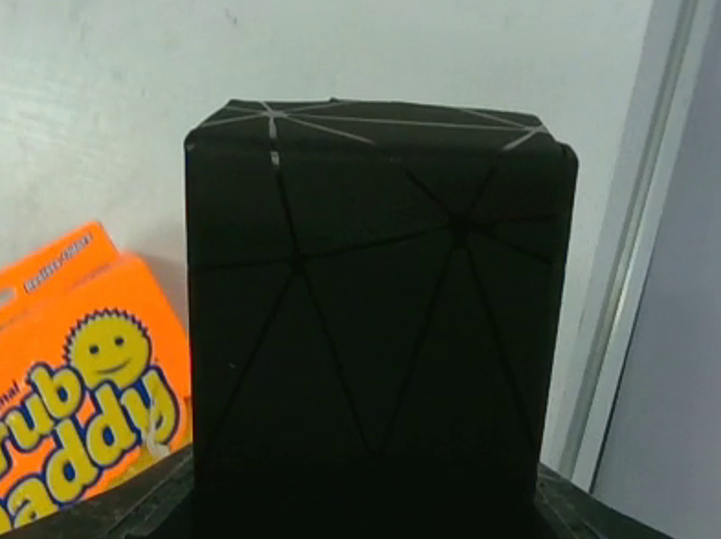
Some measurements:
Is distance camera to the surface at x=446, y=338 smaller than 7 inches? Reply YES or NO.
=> YES
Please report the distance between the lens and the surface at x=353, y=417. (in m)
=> About 0.104 meters
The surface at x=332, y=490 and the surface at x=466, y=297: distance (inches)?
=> About 1.4 inches
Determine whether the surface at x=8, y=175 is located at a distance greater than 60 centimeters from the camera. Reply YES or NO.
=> NO
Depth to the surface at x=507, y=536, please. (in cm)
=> About 11.1 centimeters
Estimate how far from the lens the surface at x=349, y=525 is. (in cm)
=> About 11.1 centimeters
